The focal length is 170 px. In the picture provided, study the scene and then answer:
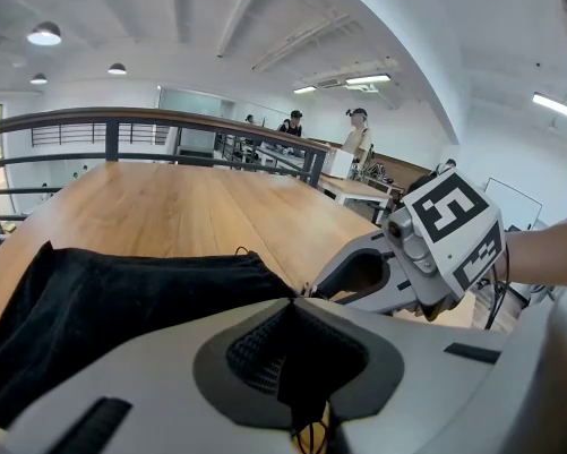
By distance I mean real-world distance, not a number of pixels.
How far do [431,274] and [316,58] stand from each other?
204.55 inches

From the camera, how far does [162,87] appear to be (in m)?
3.73

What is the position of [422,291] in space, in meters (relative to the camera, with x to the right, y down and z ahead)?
(0.114, 0.055, 0.114)

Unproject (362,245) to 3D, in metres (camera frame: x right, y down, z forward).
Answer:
(0.092, 0.022, 0.188)

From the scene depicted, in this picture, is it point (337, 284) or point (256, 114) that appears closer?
point (337, 284)

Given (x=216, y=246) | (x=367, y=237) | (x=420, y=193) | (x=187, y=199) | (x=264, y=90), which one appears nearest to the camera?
(x=420, y=193)

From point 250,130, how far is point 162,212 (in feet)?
2.29

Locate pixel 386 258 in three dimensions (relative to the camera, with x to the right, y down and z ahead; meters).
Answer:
(0.108, 0.035, 0.164)

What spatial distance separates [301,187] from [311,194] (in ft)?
0.31

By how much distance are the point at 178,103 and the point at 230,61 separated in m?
2.19

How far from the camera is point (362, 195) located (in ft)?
4.25

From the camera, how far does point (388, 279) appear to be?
143 mm

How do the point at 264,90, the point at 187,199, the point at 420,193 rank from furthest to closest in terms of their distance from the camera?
the point at 264,90
the point at 187,199
the point at 420,193

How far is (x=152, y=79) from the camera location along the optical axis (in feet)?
11.02

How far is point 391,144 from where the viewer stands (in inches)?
142.38

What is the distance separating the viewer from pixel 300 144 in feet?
3.29

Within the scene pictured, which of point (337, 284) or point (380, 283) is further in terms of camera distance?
point (337, 284)

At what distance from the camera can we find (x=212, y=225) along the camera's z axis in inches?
13.40

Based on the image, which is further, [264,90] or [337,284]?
[264,90]

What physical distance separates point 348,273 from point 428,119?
15.714 feet

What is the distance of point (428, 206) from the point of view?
12.2 cm

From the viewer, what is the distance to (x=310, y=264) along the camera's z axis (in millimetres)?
310

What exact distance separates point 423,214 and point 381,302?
0.282 feet
